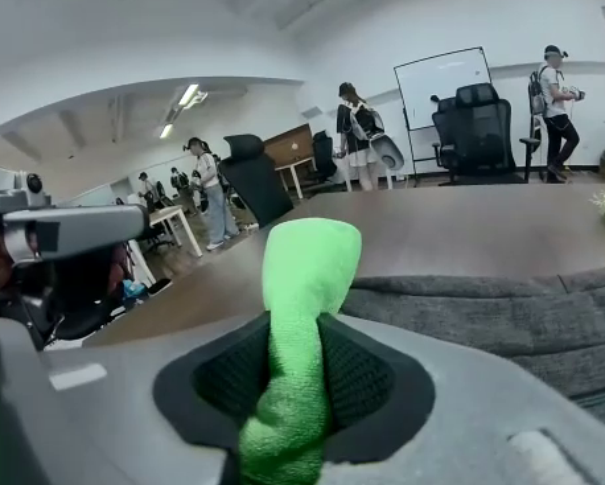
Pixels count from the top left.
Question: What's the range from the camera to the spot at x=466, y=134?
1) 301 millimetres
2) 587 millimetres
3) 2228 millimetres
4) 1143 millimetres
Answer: 4

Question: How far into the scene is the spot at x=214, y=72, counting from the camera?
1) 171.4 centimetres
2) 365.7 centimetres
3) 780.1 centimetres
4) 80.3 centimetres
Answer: 1

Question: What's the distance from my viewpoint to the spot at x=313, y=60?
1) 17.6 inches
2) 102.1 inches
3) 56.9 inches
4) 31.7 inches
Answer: 2

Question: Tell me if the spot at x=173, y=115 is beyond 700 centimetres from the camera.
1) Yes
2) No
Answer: 2

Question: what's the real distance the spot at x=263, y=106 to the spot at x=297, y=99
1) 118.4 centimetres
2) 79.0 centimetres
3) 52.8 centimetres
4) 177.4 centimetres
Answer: 1

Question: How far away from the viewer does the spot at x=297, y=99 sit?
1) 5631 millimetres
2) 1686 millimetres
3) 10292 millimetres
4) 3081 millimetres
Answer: 4

